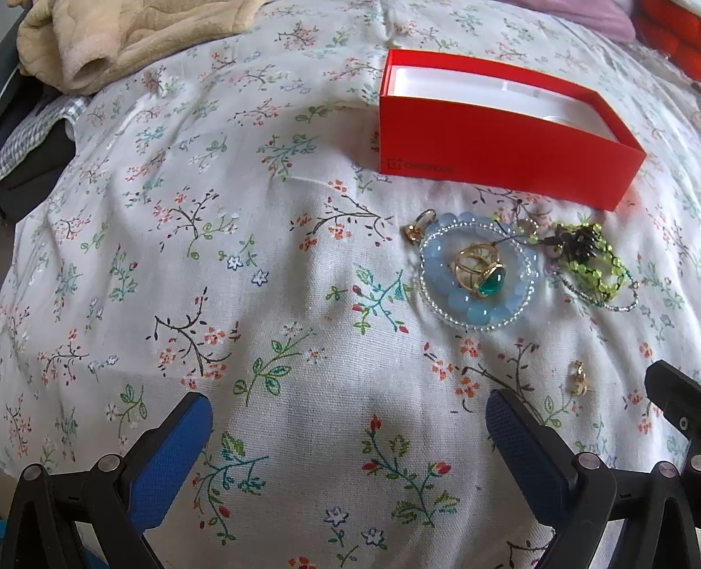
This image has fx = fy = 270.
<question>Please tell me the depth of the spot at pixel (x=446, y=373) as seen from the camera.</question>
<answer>13.7 cm</answer>
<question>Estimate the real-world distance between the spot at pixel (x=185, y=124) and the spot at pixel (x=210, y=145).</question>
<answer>8.6 cm</answer>
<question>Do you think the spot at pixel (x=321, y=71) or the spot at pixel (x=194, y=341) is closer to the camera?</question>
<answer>The spot at pixel (x=194, y=341)</answer>
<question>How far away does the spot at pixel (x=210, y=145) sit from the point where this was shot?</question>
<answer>23.3 cm</answer>
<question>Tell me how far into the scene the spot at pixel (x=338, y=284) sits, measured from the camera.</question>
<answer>15.6 cm</answer>
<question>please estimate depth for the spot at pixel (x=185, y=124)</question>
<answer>27.1 cm</answer>
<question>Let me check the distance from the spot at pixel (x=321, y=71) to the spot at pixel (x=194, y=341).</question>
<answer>28.4 cm</answer>
